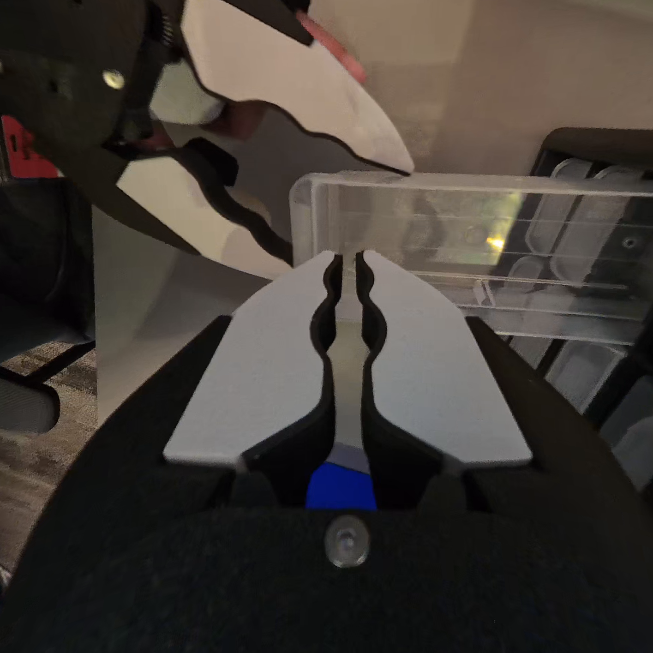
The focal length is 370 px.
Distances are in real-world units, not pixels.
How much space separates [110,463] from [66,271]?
357 mm

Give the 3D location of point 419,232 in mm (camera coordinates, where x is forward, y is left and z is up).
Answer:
(164, -43, 44)

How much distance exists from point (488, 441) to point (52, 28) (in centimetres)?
17.2

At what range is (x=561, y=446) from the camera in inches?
2.57

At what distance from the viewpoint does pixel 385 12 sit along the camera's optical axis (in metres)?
0.209

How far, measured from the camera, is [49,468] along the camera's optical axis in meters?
1.780

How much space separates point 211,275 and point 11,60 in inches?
8.32

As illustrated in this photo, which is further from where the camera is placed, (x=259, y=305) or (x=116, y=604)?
(x=259, y=305)

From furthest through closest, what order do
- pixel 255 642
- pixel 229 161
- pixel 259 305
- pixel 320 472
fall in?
pixel 320 472
pixel 229 161
pixel 259 305
pixel 255 642

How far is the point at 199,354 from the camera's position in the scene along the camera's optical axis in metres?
0.087

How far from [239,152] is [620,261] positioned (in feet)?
0.820

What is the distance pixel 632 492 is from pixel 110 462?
8.5 cm

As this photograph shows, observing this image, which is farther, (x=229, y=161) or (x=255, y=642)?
(x=229, y=161)

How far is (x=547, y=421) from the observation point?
6.9 cm

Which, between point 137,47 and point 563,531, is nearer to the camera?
point 563,531

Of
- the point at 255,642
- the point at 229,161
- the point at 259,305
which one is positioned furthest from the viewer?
the point at 229,161

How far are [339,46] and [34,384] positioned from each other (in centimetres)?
48.1

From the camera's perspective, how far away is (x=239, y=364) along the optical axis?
3.30 inches

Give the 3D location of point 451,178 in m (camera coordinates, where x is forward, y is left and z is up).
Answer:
(0.148, -0.053, 0.063)

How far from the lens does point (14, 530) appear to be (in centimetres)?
209.0

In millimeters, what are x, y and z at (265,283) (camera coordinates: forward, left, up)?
(321, 51, 40)

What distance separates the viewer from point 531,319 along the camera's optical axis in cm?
14.9

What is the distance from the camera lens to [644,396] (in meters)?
0.123
